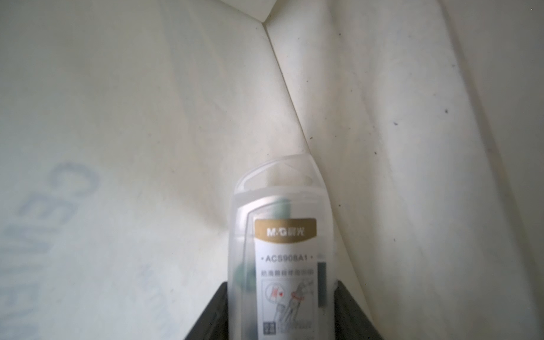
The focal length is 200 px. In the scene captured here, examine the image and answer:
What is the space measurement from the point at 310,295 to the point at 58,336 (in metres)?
0.110

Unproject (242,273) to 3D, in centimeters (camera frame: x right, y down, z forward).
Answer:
(-1.0, 3.4, 7.0)

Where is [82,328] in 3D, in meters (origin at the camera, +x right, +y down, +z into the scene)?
(-0.084, 0.066, 0.088)

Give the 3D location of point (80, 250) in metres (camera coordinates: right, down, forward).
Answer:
(-0.085, 0.033, 0.089)

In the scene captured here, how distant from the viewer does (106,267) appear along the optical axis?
0.301 feet

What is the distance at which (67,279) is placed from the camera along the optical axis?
8.8cm

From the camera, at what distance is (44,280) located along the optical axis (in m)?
0.086

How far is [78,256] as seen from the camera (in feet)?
0.291

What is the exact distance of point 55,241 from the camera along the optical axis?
3.40 inches

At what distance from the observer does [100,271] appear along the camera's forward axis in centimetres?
9.1

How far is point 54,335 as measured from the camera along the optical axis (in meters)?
0.085

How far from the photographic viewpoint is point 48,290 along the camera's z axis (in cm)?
8.6

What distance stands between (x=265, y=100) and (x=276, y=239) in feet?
0.324

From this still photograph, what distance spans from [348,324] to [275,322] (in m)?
0.025

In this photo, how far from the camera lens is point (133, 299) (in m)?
0.095
